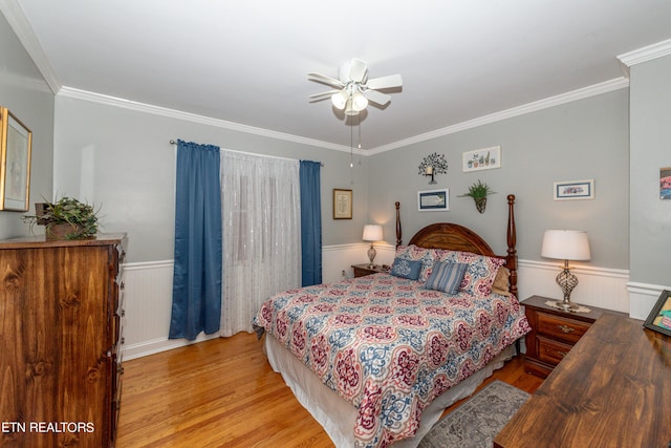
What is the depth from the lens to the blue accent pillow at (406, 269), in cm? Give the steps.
Edge pixels: (392, 265), (421, 271)
Actual size across the line of sight ≈ 37.0 cm
Size in the image = √((421 - 392)² + (271 - 265)²) = 30 px
Focal length ≈ 270 px
Depth = focal length × actual size / size in the image = 270 × 37.0 / 30 = 333.0 cm
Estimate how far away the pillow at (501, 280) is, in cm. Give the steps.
Edge pixels: (501, 265), (501, 295)
Actual size across the line of sight ≈ 31.3 cm
Size in the image = 295 - 265 = 30 px
Depth = focal length × actual size / size in the image = 270 × 31.3 / 30 = 281.7 cm
